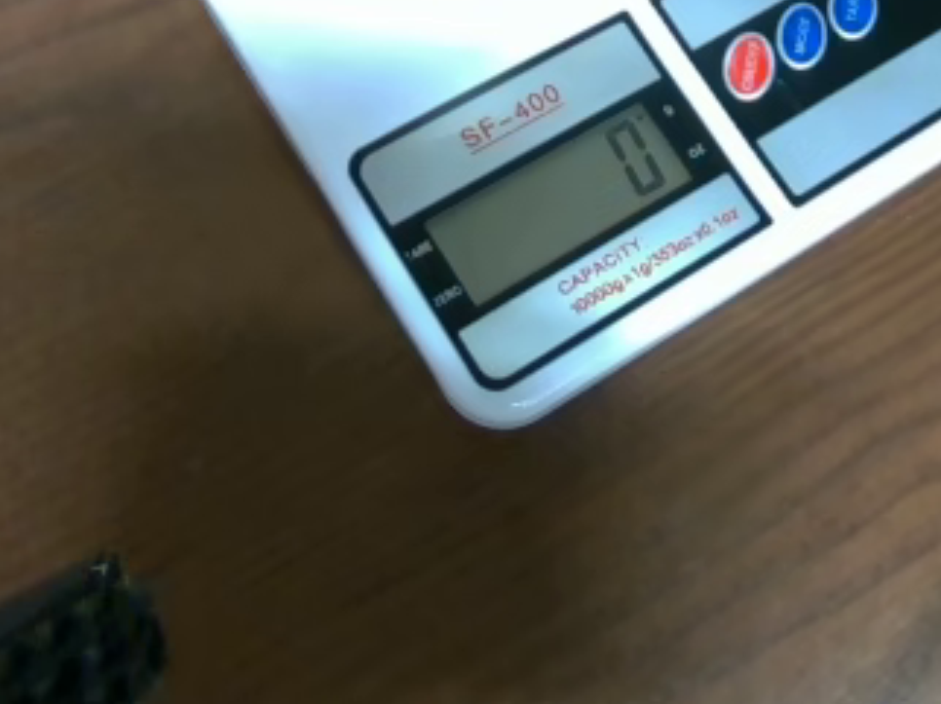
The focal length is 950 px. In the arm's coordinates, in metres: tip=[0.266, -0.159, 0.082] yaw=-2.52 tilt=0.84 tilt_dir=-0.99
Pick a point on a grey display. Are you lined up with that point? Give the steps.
Grey display: at (600, 176)
Going straight down, the gripper lands at: (574, 651)
Error right in the image ≈ 0.002 m
Error up in the image ≈ 0.089 m
Image right, in the arm's axes = (cos(yaw), sin(yaw)) = (cos(-2.52), sin(-2.52)) = (-0.813, -0.582)
Image up, in the arm's axes = (-sin(yaw), cos(yaw)) = (0.582, -0.813)
Move = error right × image right + error up × image up = 0.002 × (-0.813, -0.582) + 0.089 × (0.582, -0.813) = (0.050, -0.074) m
New position = tip + move = (0.266, -0.159) + (0.050, -0.074) = (0.316, -0.233) m
Distance to move = √(0.050² + (-0.074)²) = 0.089 m
Lined up (within 0.02 m)? 0.089 ≥ 0.02, so no
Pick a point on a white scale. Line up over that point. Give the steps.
White scale: at (591, 118)
Going straight down, the gripper lands at: (574, 651)
Error right in the image ≈ 0.000 m
Error up in the image ≈ 0.102 m
Image right, in the arm's axes = (cos(yaw), sin(yaw)) = (cos(-2.52), sin(-2.52)) = (-0.813, -0.582)
Image up, in the arm's axes = (-sin(yaw), cos(yaw)) = (0.582, -0.813)
Move = error right × image right + error up × image up = 0.000 × (-0.813, -0.582) + 0.102 × (0.582, -0.813) = (0.059, -0.083) m
New position = tip + move = (0.266, -0.159) + (0.059, -0.083) = (0.325, -0.242) m
Distance to move = √(0.059² + (-0.083)²) = 0.102 m
Lined up to begin with (within 0.02 m)? 0.102 ≥ 0.02, so no
